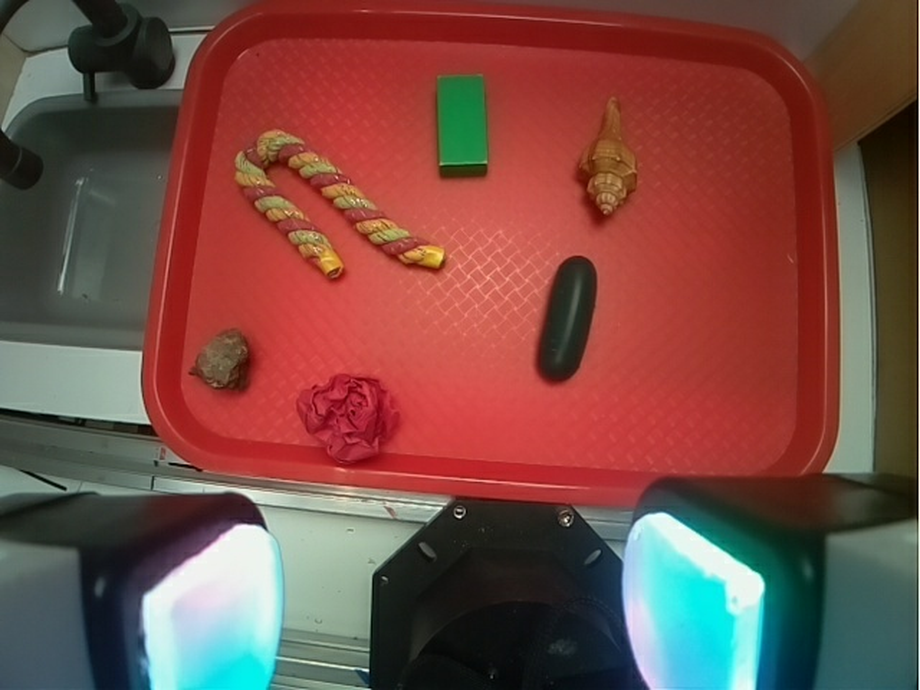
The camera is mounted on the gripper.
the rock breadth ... 2.9 centimetres
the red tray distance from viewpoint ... 29.7 centimetres
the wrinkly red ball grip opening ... 4.6 centimetres
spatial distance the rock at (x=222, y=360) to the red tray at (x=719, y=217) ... 32.0 centimetres
